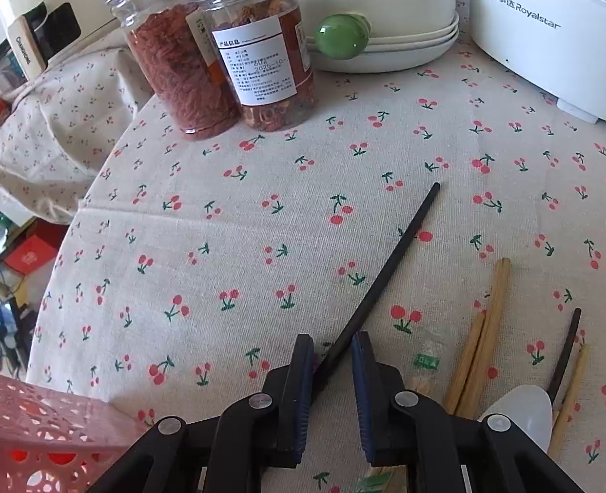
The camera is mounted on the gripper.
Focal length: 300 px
In terms of distance to the camera, which is greater: point <268, 246> or point <170, 100>? point <170, 100>
Work out how far point <571, 142> is from the camera's viewpoint. Answer in mm. 145 mm
Along the viewing direction, how far away is point <304, 465>, in mm? 100 mm
I'd like the distance from the camera to point <395, 48>. Answer in mm. 172 mm
What is the depth value of point <532, 406>, in mm? 76 mm
Quick one: depth of point <273, 347>, in mm? 128 mm
Estimate the real-world distance between point <304, 465> and point <273, 347>. Answer in mm. 54 mm
What is the true 3D distance from point <170, 100> to point <268, 246>, in mm? 134 mm
